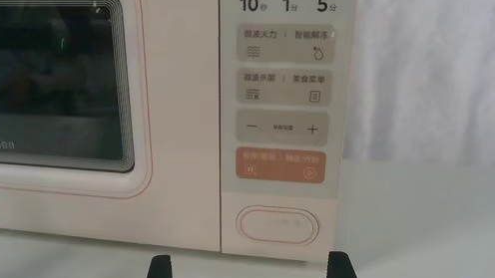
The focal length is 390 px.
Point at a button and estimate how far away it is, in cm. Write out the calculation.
Position in the image: (278, 225)
Edges: (235, 221), (317, 228)
Span in the image = √((317 − 235)² + (228 − 221)²) = 82 px
True span ≈ 5.7 cm
Distance = focal length × true span ÷ span in the image = 390 × 5.7 ÷ 82 = 27.1 cm
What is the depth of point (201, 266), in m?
0.298
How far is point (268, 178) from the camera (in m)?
0.265
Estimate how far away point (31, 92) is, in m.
0.282
